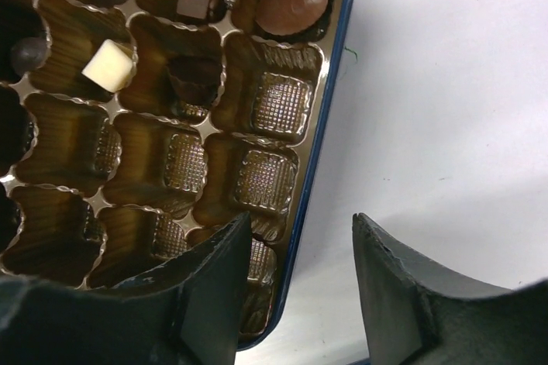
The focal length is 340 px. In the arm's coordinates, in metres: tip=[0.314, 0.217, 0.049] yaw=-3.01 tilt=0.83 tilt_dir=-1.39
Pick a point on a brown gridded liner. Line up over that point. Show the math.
Brown gridded liner: at (115, 177)
Going straight down, the gripper lands at: (300, 219)
Error right in the image: about -0.086 m
Error up in the image: about 0.018 m
Image right, in the arm's axes = (cos(yaw), sin(yaw)) = (cos(-3.01), sin(-3.01)) = (-0.991, -0.131)
Image up, in the arm's axes = (-sin(yaw), cos(yaw)) = (0.131, -0.991)
Move = error right * image right + error up * image up = -0.086 * (-0.991, -0.131) + 0.018 * (0.131, -0.991) = (0.088, -0.007) m
New position = tip + move = (0.314, 0.217) + (0.088, -0.007) = (0.402, 0.210) m
Length of the move = sqrt(0.088^2 + (-0.007)^2) = 0.088 m
Lined up already (within 0.02 m)? 0.088 >= 0.02, so no
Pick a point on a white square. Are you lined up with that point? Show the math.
White square: at (108, 68)
Going straight down, the gripper lands at: (300, 219)
Error right in the image: about -0.091 m
Error up in the image: about 0.069 m
Image right, in the arm's axes = (cos(yaw), sin(yaw)) = (cos(-3.01), sin(-3.01)) = (-0.991, -0.131)
Image up, in the arm's axes = (-sin(yaw), cos(yaw)) = (0.131, -0.991)
Move = error right * image right + error up * image up = -0.091 * (-0.991, -0.131) + 0.069 * (0.131, -0.991) = (0.099, -0.056) m
New position = tip + move = (0.314, 0.217) + (0.099, -0.056) = (0.413, 0.161) m
Length of the move = sqrt(0.099^2 + (-0.056)^2) = 0.114 m
Lined up (within 0.02 m)? 0.114 >= 0.02, so no
